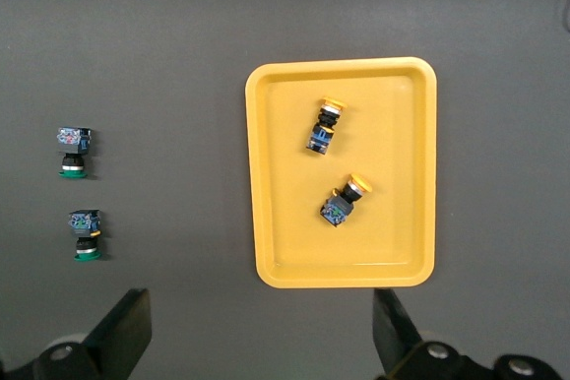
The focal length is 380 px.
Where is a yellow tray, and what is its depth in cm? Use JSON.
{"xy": [385, 137], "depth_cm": 56.3}
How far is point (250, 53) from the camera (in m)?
0.56
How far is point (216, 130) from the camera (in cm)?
58.1
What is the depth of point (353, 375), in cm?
63.0
